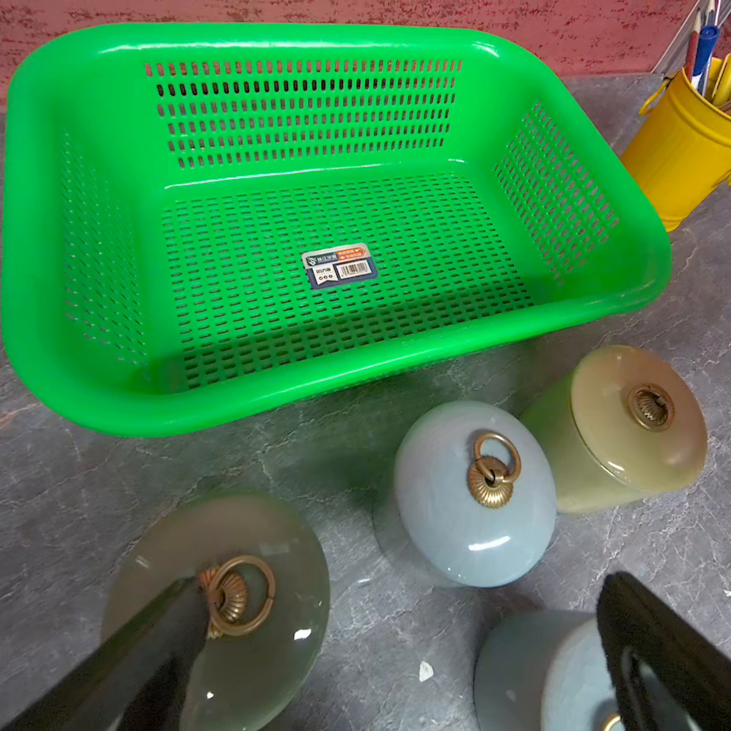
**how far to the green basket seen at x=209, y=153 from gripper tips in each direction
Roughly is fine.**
Roughly 15 cm left, 8 cm up and 30 cm forward.

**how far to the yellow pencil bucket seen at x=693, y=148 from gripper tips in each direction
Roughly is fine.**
Roughly 26 cm right, 8 cm up and 34 cm forward.

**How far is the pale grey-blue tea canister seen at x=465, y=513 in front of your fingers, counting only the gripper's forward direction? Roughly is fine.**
7 cm forward.

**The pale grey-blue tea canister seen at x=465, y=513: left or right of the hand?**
My answer: right.

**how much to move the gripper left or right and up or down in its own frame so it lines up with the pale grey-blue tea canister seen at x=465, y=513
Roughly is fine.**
The in-plane displacement from the gripper axis to the pale grey-blue tea canister seen at x=465, y=513 amounts to 3 cm right and 5 cm down.

